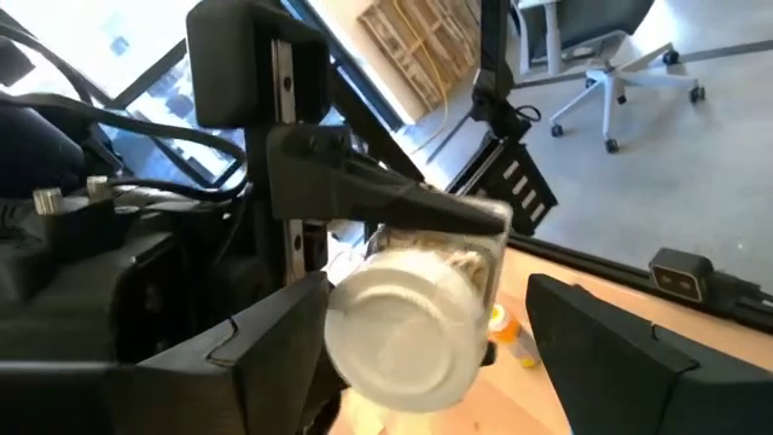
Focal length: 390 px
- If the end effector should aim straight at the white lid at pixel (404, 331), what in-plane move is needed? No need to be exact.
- left by 1 cm, down by 1 cm
